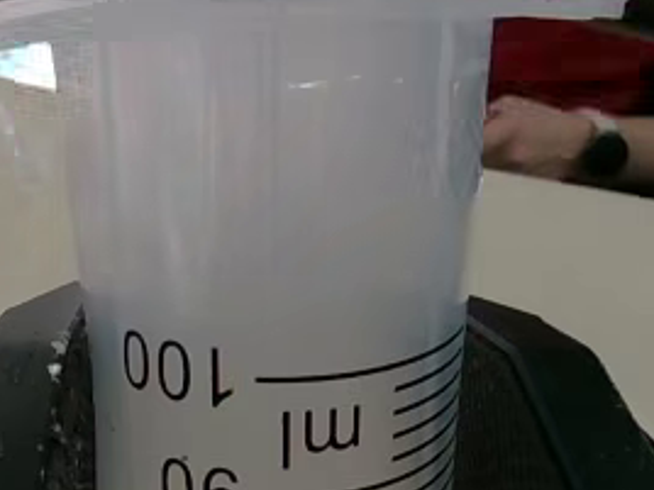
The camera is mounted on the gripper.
Measured in 3D, the distance from pixel (x=284, y=476) to pixel (x=274, y=225) is 2 centimeters.
The direct distance between pixel (x=189, y=340) and pixel (x=172, y=471) works out to 1 centimeter.
Going straight from pixel (x=157, y=118) to pixel (x=47, y=410) covers 2 centimeters.
